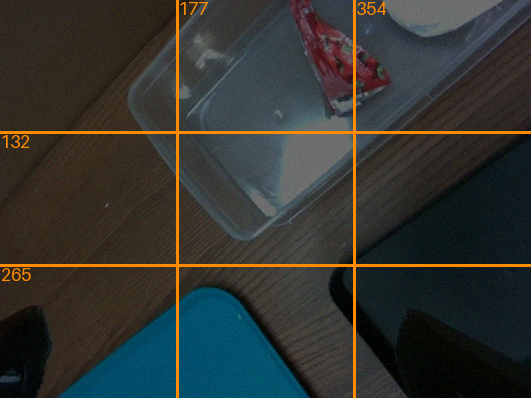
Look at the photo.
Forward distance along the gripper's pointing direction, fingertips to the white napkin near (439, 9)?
28.1cm.
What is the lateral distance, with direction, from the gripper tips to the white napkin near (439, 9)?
18.7cm to the right.
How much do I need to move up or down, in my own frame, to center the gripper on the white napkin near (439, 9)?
8.6cm up.
